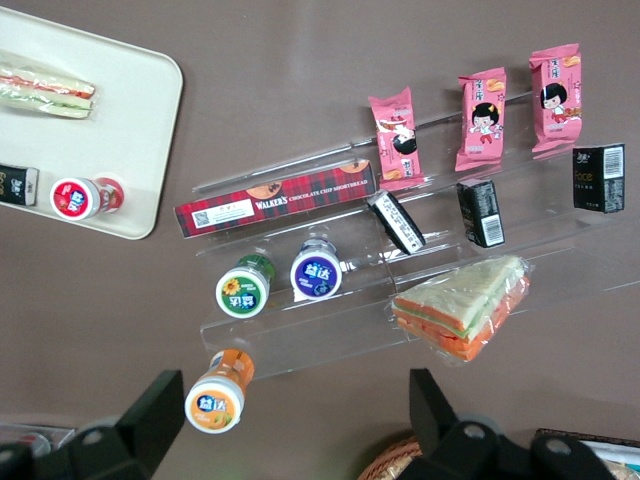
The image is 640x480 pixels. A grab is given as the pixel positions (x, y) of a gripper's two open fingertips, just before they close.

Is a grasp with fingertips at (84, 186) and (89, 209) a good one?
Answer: No

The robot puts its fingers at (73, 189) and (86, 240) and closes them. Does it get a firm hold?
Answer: No

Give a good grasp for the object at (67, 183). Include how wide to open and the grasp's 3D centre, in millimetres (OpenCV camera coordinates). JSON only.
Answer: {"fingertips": [[80, 170], [93, 224]], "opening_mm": 73, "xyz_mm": [-317, -57, 510]}

